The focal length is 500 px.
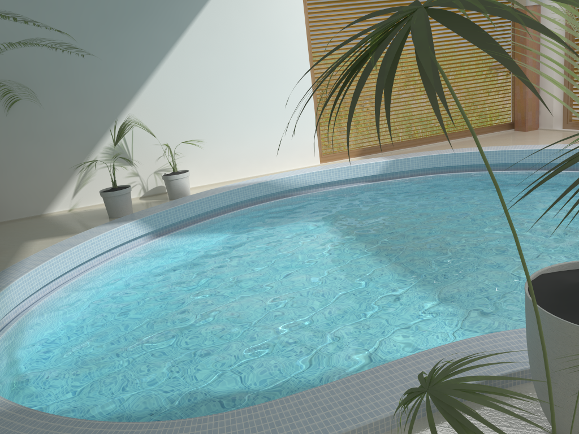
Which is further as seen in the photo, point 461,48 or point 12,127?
point 461,48

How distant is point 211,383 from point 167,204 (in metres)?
3.96

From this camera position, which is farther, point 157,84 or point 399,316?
point 157,84

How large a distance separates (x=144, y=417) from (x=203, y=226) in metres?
3.97

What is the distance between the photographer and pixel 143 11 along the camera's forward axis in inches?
283

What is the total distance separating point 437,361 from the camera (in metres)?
2.53

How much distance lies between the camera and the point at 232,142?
8.02m

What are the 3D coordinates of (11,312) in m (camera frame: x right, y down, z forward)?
(-2.53, 0.86, 4.55)

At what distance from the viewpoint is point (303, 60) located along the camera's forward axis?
807cm

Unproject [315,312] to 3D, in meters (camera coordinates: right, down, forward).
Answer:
(0.20, 0.75, 3.93)

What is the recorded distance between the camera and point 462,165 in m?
7.92

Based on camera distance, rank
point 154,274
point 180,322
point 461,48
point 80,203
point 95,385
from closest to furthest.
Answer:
point 95,385 → point 180,322 → point 154,274 → point 80,203 → point 461,48

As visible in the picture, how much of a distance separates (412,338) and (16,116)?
6.29 meters

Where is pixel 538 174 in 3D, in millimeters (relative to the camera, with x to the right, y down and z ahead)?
(3580, -605, 7207)

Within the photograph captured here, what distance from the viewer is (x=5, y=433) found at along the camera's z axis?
2.39m

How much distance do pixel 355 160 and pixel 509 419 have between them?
625cm

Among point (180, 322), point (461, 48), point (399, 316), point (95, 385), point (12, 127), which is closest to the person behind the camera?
point (95, 385)

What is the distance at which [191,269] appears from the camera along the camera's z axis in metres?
5.21

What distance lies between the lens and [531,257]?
4450 millimetres

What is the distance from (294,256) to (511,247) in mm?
2090

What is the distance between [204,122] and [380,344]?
5.37 metres

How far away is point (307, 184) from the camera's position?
7.74 m

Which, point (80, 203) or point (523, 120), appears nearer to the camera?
point (80, 203)
